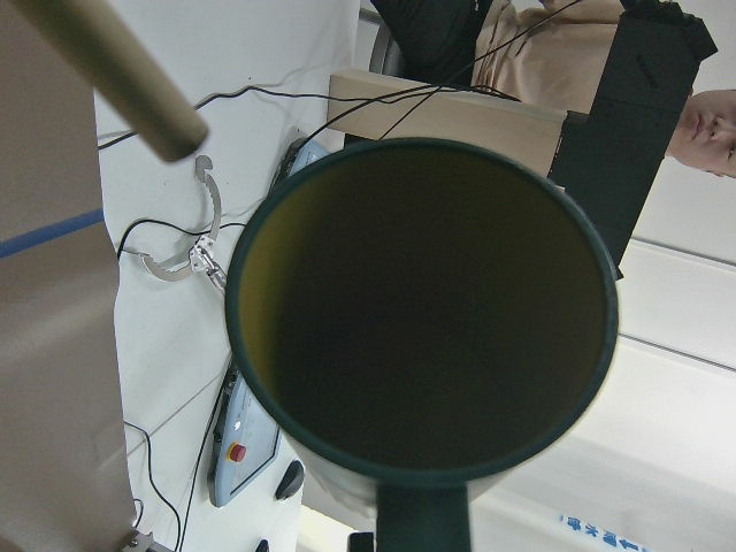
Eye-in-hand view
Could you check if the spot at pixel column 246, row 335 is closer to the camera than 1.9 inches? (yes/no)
no
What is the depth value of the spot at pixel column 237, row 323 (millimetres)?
Roughly 99 millimetres from the viewpoint.
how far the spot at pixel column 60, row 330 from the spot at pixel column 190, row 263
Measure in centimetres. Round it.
That's roughly 28 centimetres.
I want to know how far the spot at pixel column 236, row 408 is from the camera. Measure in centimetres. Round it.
The spot at pixel column 236, row 408 sits about 90 centimetres away.
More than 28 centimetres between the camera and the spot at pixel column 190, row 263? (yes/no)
yes
